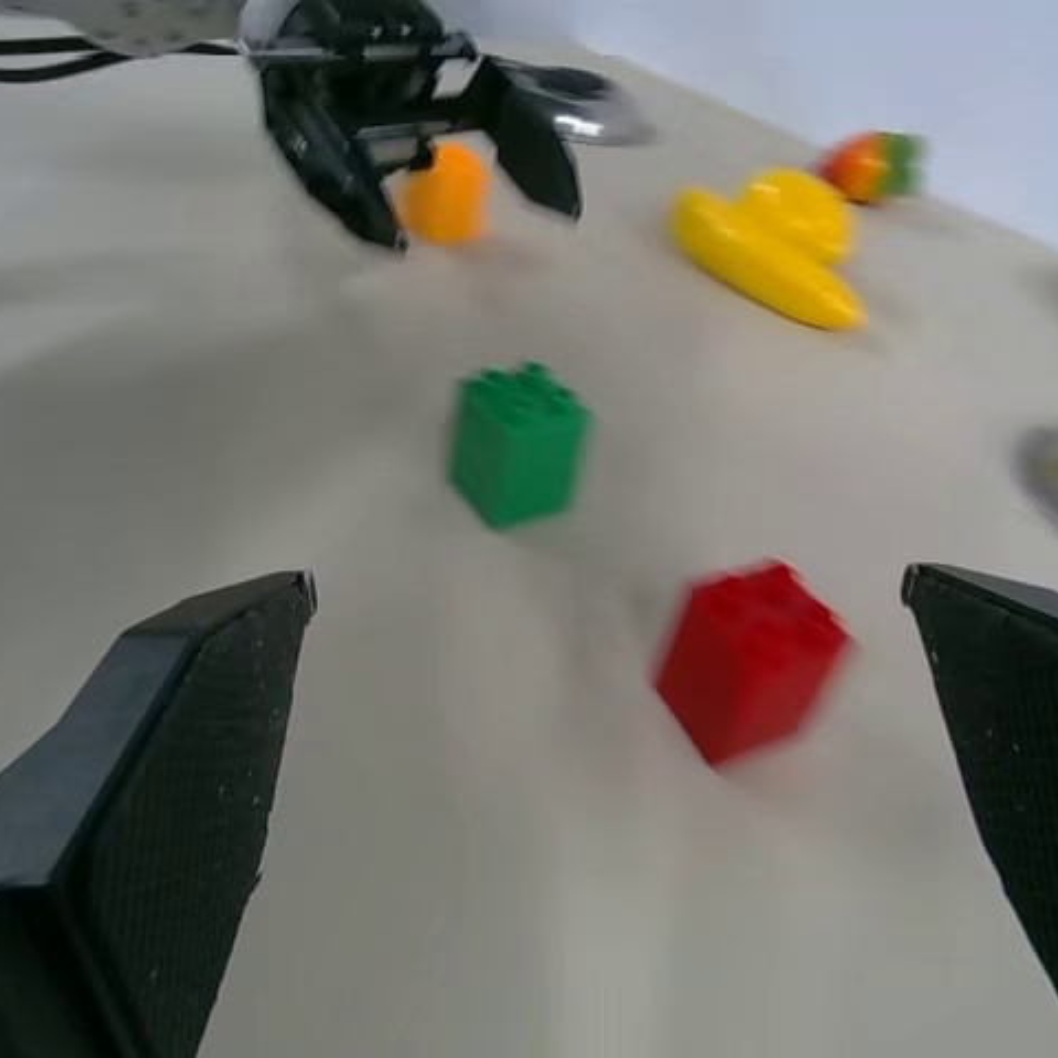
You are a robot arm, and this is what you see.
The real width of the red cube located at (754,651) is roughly 0.05 m.
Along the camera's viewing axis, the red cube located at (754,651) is 0.20 m out.
